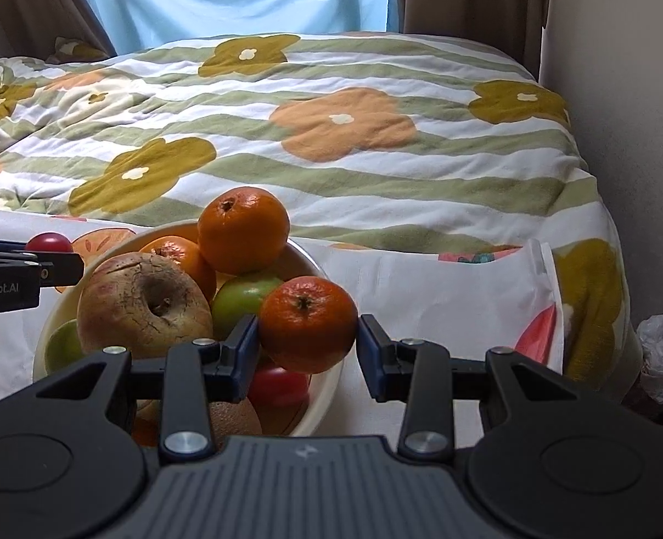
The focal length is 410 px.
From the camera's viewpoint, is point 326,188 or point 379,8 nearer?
point 326,188

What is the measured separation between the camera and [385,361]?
10.4 cm

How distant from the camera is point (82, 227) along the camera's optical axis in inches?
13.57

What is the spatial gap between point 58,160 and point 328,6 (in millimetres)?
1070

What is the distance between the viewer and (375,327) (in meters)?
0.125

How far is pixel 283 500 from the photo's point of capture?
0.049 meters

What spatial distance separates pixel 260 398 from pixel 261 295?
0.182ft

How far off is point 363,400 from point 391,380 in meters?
0.142

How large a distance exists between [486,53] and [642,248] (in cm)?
69.4

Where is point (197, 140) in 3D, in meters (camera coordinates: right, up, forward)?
(-0.260, 0.248, 0.741)

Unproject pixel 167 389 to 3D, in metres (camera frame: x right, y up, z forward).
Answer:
(-0.033, -0.025, 0.076)

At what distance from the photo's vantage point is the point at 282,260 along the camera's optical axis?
0.253 m

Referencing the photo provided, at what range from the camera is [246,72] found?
3.124 feet

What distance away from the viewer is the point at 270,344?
0.436 feet

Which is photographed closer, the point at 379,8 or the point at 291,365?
the point at 291,365

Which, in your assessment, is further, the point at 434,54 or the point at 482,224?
the point at 434,54

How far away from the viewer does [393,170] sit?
0.665 meters

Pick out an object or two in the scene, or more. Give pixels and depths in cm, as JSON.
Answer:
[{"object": "red tomato", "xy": [280, 384], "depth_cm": 20.5}, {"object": "kiwi", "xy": [234, 420], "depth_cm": 18.1}, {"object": "large blotchy apple", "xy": [143, 304], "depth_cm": 17.3}]
